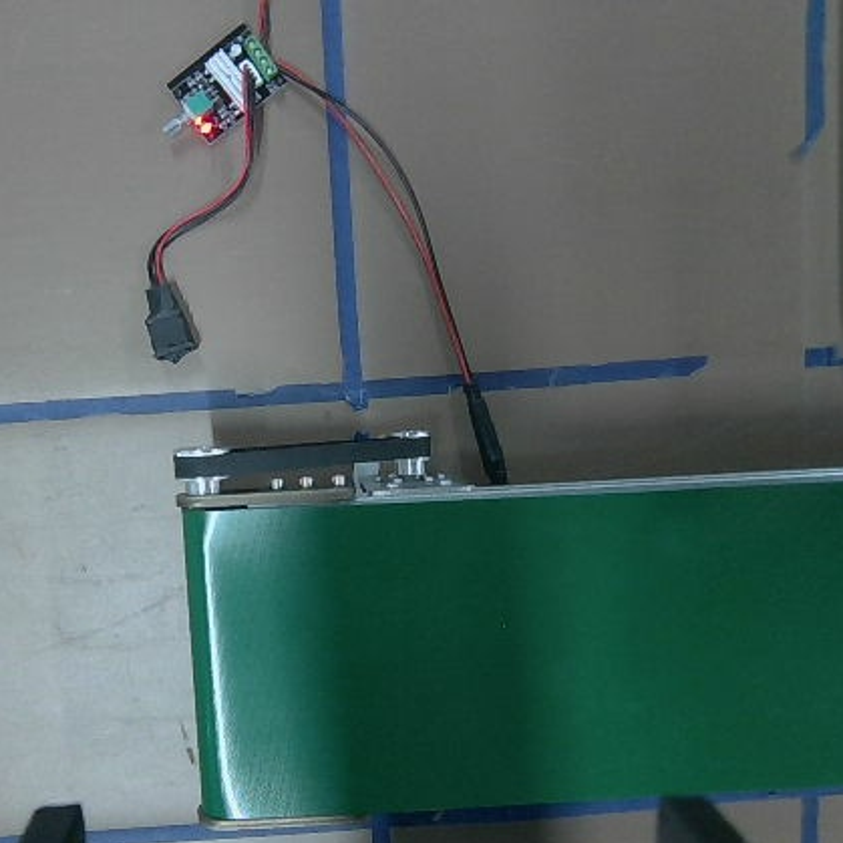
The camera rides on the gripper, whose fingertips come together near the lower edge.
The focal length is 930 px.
Operator: to point at the circuit board at [208, 91] how must the gripper move in left right and up down
[A] left: 0.057 metres and down: 0.219 metres [B] right: 0.057 metres and up: 0.219 metres [C] left: 0.057 metres and up: 0.219 metres [D] right: 0.057 metres and down: 0.219 metres
Robot: C
Operator: How far forward, along the gripper's axis, is the circuit board at [208, 91] from the tips of the jaws?
[A] 0.333 metres [B] 0.481 metres
Robot: A
